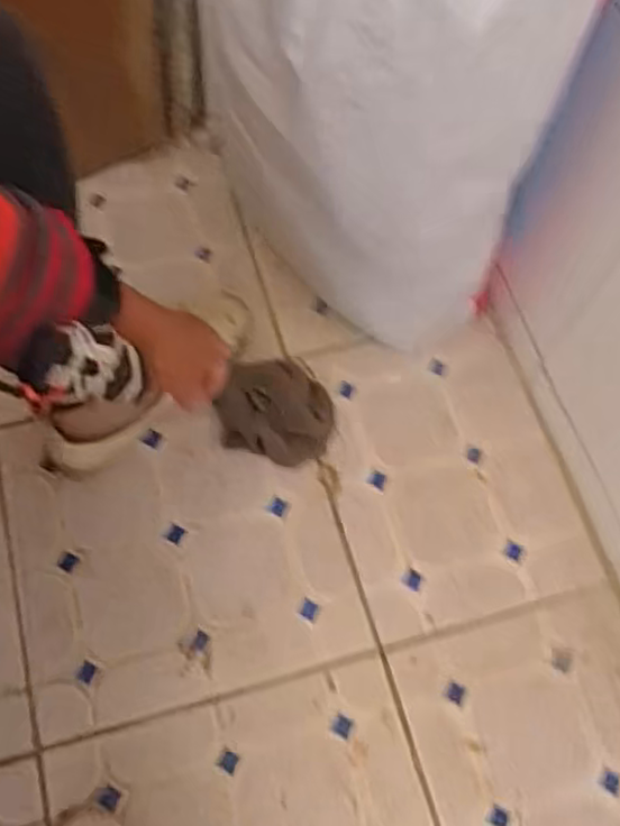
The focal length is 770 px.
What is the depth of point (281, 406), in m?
0.749
